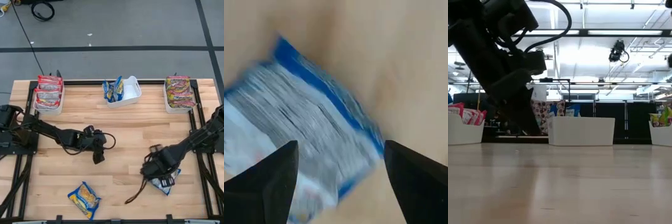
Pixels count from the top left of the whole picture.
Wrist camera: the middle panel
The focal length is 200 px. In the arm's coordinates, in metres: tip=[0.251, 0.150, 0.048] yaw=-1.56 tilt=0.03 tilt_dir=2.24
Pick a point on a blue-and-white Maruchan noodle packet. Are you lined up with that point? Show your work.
Blue-and-white Maruchan noodle packet: at (282, 130)
Spot straight below the gripper: (340, 114)
Gap right in the picture: about -0.044 m
Gap up in the picture: about -0.013 m
Picture right, in the arm's axes = (cos(yaw), sin(yaw)) = (cos(-1.56), sin(-1.56)) = (0.011, -1.000)
Picture up, in the arm's axes = (-sin(yaw), cos(yaw)) = (1.000, 0.011)
Move = gap right * picture right + gap up * picture up = -0.044 * (0.011, -1.000) + (-0.013) * (1.000, 0.011) = (-0.013, 0.044) m
Goal = tip + move = (0.251, 0.150) + (-0.013, 0.044) = (0.238, 0.194) m
Distance to move = sqrt((-0.013)^2 + 0.044^2) = 0.046 m
Lined up (within 0.02 m)? 0.046 >= 0.02, so no
